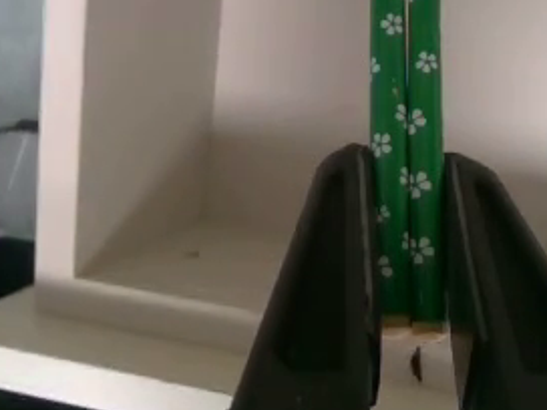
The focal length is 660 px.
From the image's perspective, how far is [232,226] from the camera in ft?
1.286

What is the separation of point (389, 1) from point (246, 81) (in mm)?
245

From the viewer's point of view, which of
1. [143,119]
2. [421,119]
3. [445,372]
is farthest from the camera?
[143,119]

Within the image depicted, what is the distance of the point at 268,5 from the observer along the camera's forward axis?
1.261ft

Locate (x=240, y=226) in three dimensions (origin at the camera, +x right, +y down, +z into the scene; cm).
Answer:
(-1.8, 1.2, 39.4)

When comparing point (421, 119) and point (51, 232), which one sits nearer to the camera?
point (421, 119)

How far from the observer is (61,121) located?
0.290 metres

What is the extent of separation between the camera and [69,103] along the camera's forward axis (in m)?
0.289

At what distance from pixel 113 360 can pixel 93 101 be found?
0.375 ft

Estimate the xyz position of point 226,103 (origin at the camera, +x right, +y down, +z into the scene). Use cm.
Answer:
(-2.7, -6.1, 40.0)

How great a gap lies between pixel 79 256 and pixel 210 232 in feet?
0.317

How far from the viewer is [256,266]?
321mm

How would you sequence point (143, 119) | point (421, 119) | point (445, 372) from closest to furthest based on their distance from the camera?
1. point (421, 119)
2. point (445, 372)
3. point (143, 119)

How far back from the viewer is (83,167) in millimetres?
297

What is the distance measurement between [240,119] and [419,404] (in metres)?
0.221

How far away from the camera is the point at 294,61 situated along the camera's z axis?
0.385 metres

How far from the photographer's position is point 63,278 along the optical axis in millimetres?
287

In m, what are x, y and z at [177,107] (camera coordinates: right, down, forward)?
(-0.050, -0.053, 0.365)

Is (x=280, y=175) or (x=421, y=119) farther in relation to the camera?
(x=280, y=175)

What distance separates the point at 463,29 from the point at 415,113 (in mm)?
232

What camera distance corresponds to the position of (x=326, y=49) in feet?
1.238

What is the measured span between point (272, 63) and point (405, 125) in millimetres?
250
